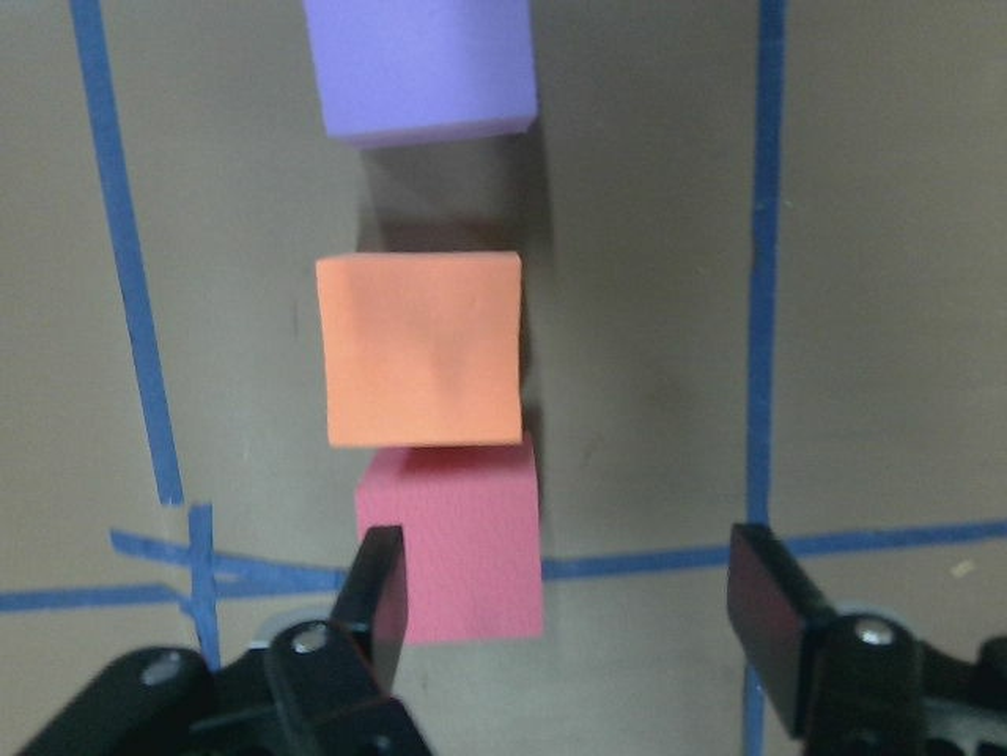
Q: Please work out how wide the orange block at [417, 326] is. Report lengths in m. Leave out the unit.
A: 0.056
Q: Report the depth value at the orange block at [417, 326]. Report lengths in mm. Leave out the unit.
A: 214
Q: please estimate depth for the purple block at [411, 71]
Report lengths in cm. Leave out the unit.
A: 19.8
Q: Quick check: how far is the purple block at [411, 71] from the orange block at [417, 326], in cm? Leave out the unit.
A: 6.9
